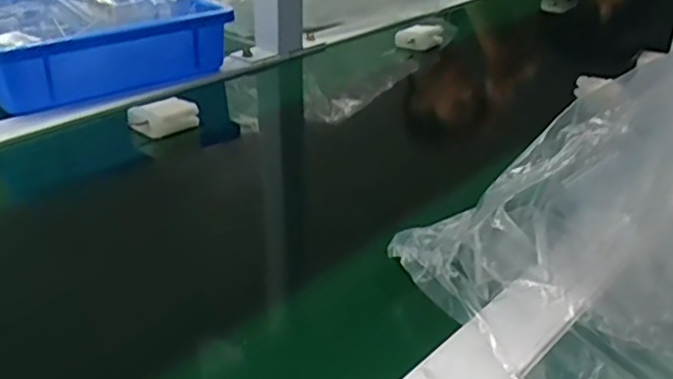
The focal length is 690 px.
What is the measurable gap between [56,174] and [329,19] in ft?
1.287

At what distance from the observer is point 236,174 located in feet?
2.841

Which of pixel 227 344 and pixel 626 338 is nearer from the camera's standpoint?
pixel 626 338

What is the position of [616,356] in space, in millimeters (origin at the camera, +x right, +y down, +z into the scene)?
(140, 84, 344)

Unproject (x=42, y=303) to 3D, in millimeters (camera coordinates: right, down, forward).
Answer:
(-383, 149, 896)

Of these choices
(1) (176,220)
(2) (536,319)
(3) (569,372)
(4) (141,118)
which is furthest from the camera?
(1) (176,220)

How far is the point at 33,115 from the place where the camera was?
60.5 cm

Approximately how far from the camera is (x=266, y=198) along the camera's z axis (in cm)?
86.6

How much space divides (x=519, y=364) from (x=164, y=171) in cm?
62.7

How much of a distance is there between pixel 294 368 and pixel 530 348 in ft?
2.076

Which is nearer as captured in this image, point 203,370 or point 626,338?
point 626,338

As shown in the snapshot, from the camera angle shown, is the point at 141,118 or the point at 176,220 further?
the point at 176,220

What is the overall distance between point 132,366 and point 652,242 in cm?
73.6

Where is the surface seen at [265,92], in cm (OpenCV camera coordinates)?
(-8.3, -11.2, 80.0)

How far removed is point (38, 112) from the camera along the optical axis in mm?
608

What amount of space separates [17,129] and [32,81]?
0.046 meters

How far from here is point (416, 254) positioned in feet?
1.269

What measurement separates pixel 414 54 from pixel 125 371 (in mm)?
565

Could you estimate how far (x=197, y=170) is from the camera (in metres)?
0.870

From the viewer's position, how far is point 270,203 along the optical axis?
865 millimetres

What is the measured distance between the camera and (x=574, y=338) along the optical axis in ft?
1.168

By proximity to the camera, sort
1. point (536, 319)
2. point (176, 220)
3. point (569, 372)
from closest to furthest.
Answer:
point (569, 372)
point (536, 319)
point (176, 220)

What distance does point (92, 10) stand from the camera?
0.725 metres
